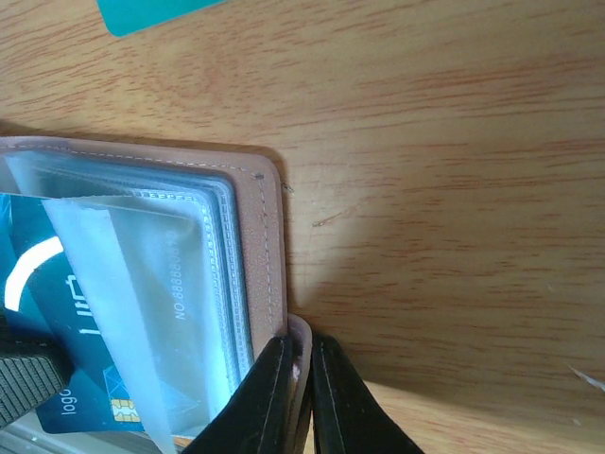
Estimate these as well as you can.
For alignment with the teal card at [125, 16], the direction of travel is left.
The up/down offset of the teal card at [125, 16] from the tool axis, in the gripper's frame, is 7.7 cm up.
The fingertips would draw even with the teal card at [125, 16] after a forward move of 1.4 cm.
